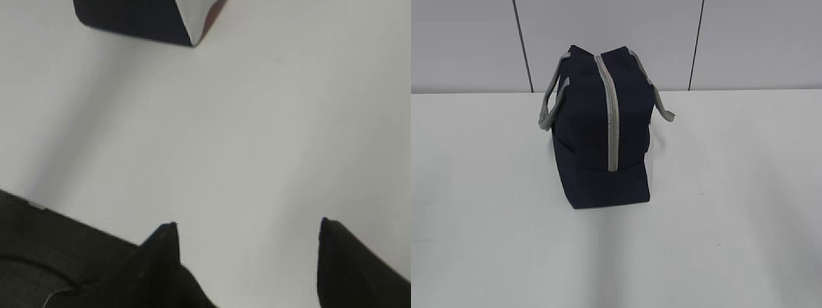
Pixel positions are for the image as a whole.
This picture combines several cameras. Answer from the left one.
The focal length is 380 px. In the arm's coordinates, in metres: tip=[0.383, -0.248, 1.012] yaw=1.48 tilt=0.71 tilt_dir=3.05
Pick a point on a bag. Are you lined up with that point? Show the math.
Bag: at (140, 16)
Where the gripper would land if it went straight down: (242, 270)
Error right in the picture ≈ -0.102 m
Error up in the picture ≈ 0.249 m
Picture right, in the arm's axes = (cos(yaw), sin(yaw)) = (cos(1.48), sin(1.48)) = (0.091, 0.996)
Picture up, in the arm's axes = (-sin(yaw), cos(yaw)) = (-0.996, 0.091)
Move = error right × picture right + error up × picture up = -0.102 × (0.091, 0.996) + 0.249 × (-0.996, 0.091) = (-0.257, -0.079) m
Target = tip + move = (0.383, -0.248) + (-0.257, -0.079) = (0.126, -0.327) m
Distance to move = √((-0.257)² + (-0.079)²) = 0.269 m
Lined up (within 0.02 m)? 0.269 ≥ 0.02, so no
